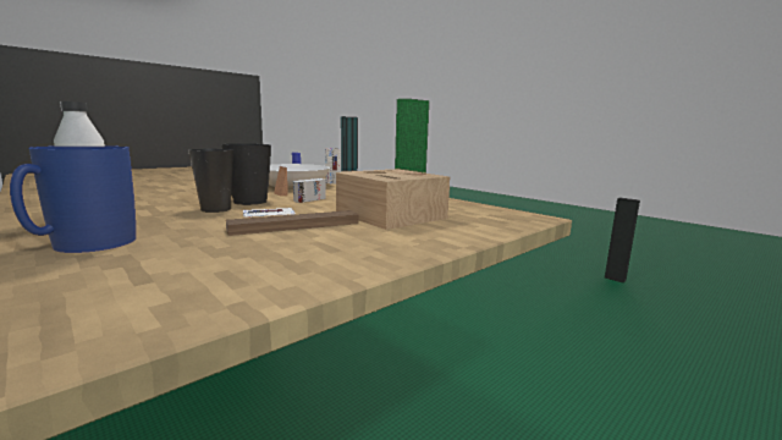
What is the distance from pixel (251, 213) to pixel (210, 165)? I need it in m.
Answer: 0.103 m.
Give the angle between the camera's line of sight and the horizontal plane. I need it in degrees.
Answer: 13°.
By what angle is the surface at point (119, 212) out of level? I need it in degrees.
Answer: 87°.
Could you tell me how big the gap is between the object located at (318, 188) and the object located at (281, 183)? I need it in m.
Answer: 0.072 m.
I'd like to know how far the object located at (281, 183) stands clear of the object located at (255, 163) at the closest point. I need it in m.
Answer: 0.054 m.
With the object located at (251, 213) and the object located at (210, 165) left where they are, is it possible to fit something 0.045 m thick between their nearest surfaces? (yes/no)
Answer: No.
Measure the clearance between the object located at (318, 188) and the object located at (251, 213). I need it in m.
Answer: 0.054 m.
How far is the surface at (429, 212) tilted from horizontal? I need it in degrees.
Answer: 90°.
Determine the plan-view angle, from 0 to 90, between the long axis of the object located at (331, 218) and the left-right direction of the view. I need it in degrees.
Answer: 27°.
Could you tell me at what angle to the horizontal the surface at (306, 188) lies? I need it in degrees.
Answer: 90°.
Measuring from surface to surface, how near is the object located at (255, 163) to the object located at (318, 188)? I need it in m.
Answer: 0.047 m.
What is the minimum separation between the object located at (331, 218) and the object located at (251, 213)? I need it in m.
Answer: 0.073 m.
